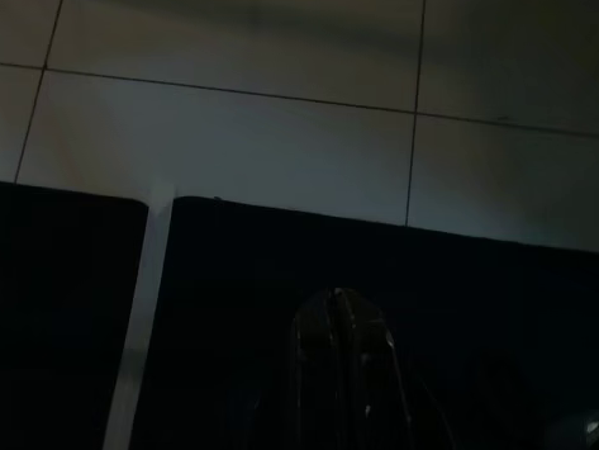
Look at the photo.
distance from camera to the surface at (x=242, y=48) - 82.8 cm
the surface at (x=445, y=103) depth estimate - 81.2 cm
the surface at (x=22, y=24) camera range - 83.2 cm
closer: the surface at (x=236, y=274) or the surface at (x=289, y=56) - the surface at (x=236, y=274)
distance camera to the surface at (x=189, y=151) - 76.9 cm
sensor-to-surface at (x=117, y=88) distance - 80.2 cm
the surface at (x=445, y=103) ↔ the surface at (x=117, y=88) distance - 51.6 cm
